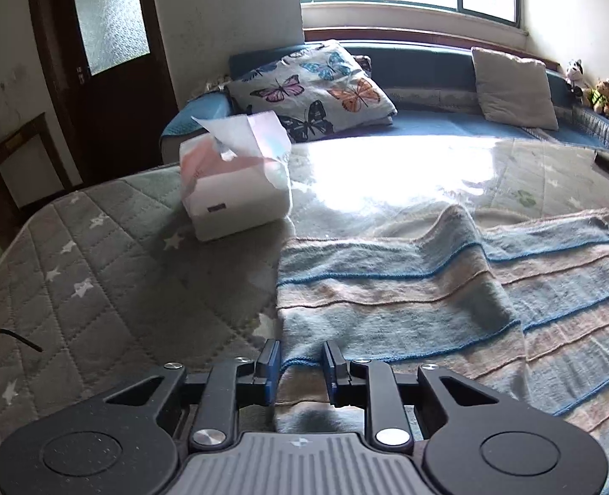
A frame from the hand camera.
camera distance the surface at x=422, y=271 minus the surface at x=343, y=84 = -3.4 feet
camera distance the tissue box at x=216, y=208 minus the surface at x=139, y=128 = -5.0 feet
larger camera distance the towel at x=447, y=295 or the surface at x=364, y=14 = the surface at x=364, y=14
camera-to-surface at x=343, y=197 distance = 1.0 feet
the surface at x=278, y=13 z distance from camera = 4.5 feet
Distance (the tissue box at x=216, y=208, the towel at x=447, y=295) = 0.6 feet
